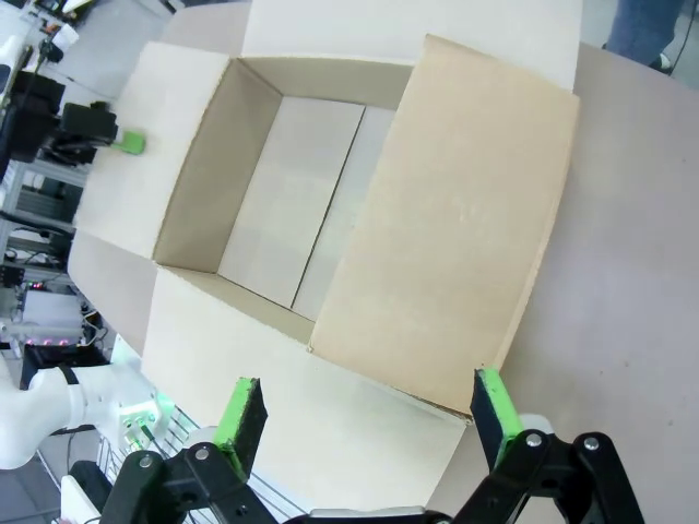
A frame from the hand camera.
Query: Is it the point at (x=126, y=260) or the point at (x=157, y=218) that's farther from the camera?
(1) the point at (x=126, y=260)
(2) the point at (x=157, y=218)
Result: (1)
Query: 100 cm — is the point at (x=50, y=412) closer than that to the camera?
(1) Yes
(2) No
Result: (1)
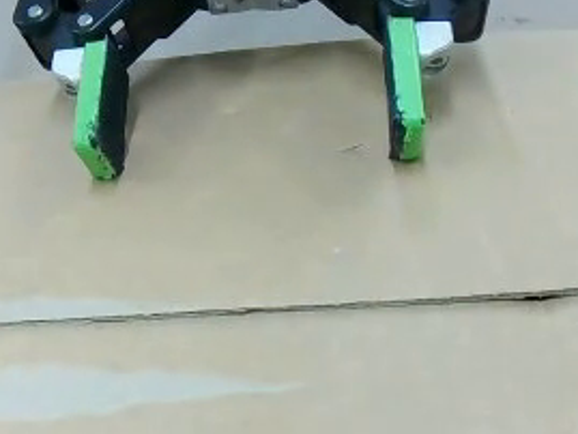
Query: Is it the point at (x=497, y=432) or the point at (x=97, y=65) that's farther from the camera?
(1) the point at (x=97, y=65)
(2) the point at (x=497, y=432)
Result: (1)
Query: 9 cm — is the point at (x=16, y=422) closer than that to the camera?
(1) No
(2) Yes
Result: (1)
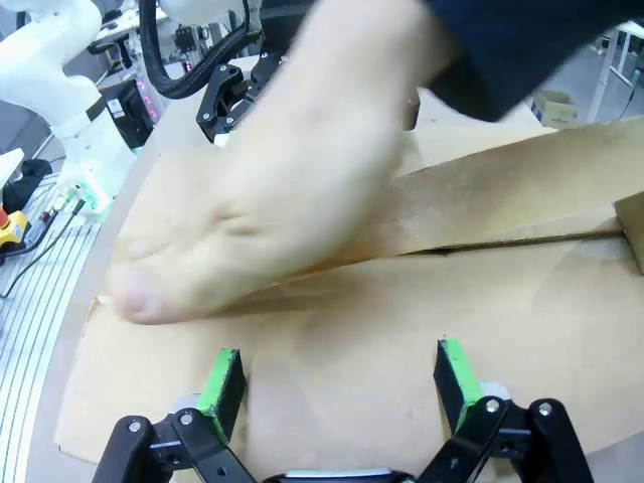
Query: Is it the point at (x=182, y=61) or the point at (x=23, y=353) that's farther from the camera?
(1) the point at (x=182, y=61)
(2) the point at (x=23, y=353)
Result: (1)
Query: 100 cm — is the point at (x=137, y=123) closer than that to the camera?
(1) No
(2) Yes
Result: (1)
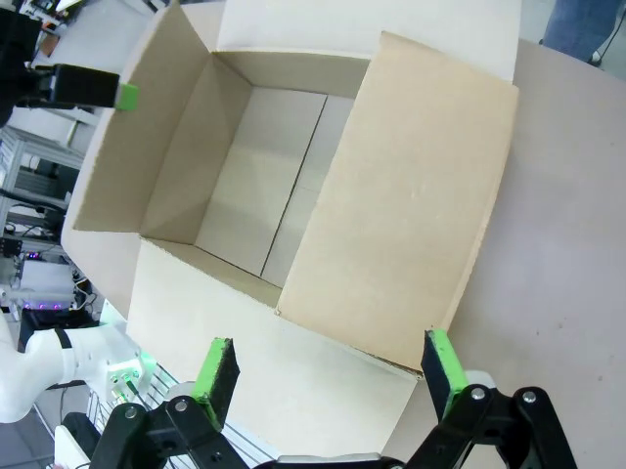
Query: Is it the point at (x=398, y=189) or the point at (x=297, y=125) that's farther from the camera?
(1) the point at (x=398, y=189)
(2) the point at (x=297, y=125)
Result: (2)
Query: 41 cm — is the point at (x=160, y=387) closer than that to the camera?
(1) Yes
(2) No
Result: (2)
